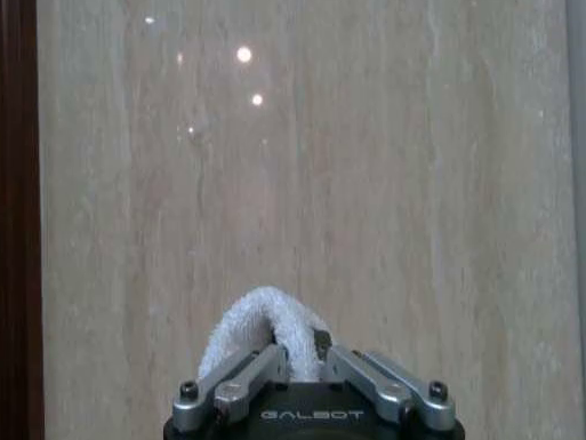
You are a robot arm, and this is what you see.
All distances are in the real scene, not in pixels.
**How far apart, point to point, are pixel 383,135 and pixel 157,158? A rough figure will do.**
Around 22 cm.

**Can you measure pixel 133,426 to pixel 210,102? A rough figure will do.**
Just about 24 cm.

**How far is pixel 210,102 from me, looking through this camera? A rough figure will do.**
I'd say 35 cm.

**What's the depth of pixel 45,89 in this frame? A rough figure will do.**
35 cm or so.

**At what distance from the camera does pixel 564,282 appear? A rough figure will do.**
Its depth is about 35 cm.

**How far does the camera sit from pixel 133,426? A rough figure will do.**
Close to 34 cm.

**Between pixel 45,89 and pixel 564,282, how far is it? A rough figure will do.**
Roughly 51 cm.

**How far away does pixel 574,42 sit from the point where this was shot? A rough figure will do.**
Somewhere near 36 cm.

